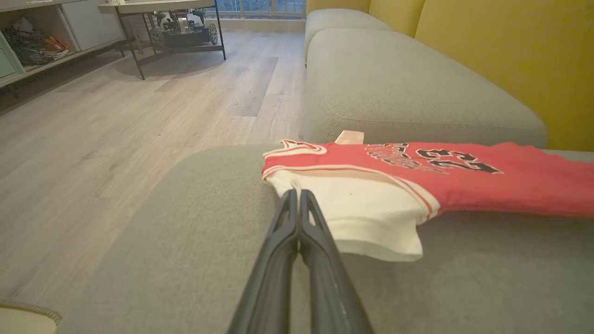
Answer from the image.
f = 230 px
[INFO] deeper object, the grey cushions at (x=398, y=84) vs the metal-legged table at (x=177, y=28): the metal-legged table
[INFO] viewer distance to the point at (x=264, y=79): 1.6 metres
[INFO] the point at (x=233, y=50) behind the point at (x=139, y=173) (depth): 1.2 metres
[INFO] depth reading for the point at (x=367, y=110): 0.5 metres
[INFO] estimated depth of the point at (x=474, y=288): 0.2 metres
[INFO] the point at (x=474, y=288)–the metal-legged table at (x=177, y=28) distance: 2.7 metres
